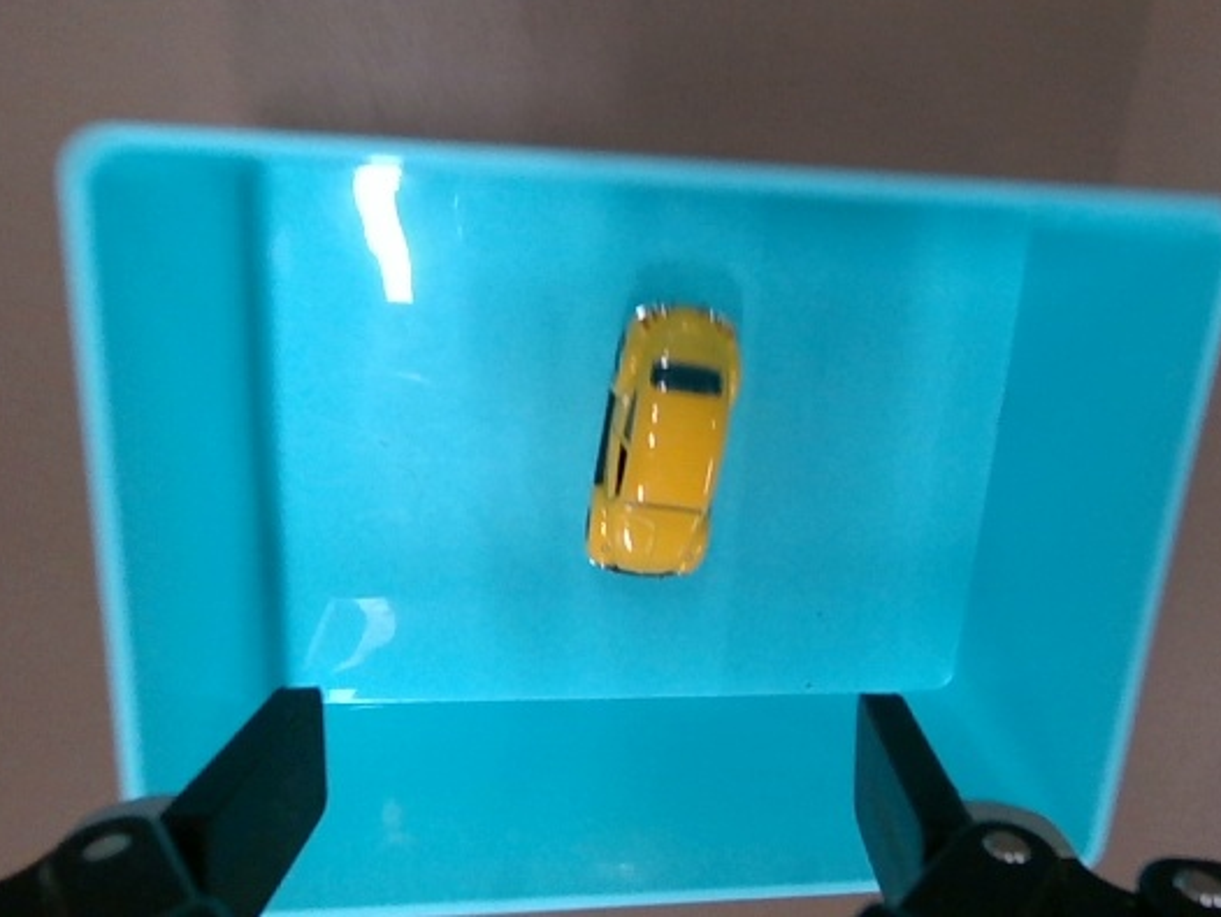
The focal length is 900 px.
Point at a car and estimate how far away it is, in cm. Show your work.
Pixel: (662, 437)
Edges: (637, 575), (692, 304)
Size in the image = √((692 − 637)² + (575 − 304)²) = 277 px
True size ≈ 9.0 cm
Depth = focal length × true size / size in the image = 900 × 9.0 / 277 = 29.2 cm
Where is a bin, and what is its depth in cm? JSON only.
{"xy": [170, 500], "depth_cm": 24.4}
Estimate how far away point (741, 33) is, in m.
0.275
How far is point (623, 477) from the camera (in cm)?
28.3
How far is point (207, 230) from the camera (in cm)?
25.4
